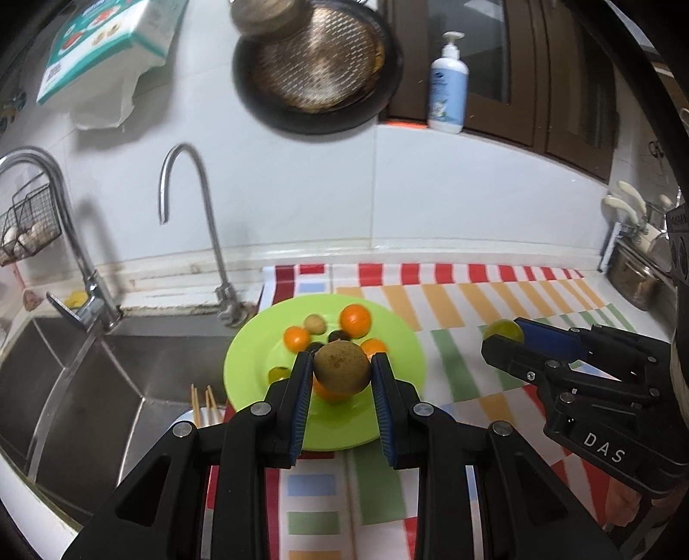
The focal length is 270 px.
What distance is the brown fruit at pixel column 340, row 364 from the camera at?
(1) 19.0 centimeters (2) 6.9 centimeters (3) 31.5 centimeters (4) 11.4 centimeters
(4) 11.4 centimeters
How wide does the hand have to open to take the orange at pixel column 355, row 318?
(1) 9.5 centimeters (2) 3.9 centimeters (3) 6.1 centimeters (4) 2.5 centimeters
(2) 3.9 centimeters
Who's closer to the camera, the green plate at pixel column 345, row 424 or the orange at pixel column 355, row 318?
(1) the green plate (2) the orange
(1) the green plate
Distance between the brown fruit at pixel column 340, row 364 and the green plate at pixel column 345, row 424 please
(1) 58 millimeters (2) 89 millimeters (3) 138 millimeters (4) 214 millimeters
(3) 138 millimeters
